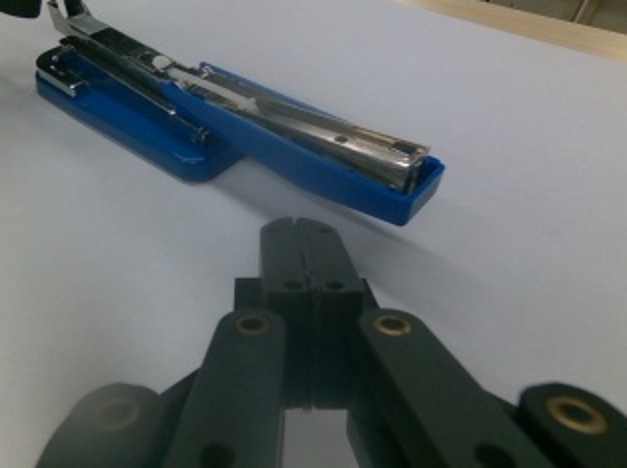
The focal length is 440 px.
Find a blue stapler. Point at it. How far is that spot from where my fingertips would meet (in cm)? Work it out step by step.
Where the fingertips would meet: at (290, 252), depth ~ 11.2 cm
Blue stapler: at (193, 117), depth ~ 17.7 cm
Ahead = object depth - fingertip depth = 17.7 - 11.2 = 6.5 cm
Right of the fingertips ~ -3.4 cm
Down from the fingertips ~ -5.1 cm
Distance = sqrt(ahead**2 + right**2 + down**2) = sqrt(6.5**2 + (-3.4)**2 + (-5.1)**2) = 8.9 cm
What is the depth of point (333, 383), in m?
0.077
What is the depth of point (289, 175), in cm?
15.4
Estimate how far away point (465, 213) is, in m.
0.168
